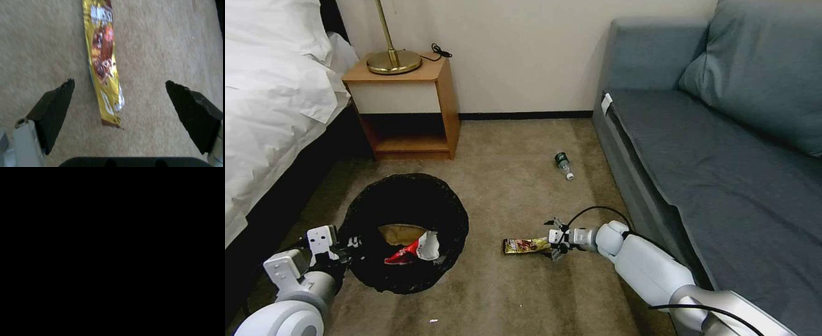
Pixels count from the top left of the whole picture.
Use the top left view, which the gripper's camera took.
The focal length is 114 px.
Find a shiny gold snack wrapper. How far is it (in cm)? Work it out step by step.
Pixel: (103, 62)
Opposite edges: (89, 65), (115, 61)
Span in the image = √((115 - 89)² + (65 - 61)²) = 26 px
Real span ≈ 5.0 cm
Distance = focal length × real span / span in the image = 114 × 5.0 / 26 = 21.9 cm
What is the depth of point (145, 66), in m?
0.301
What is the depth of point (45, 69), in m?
0.165
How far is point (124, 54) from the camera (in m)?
0.263
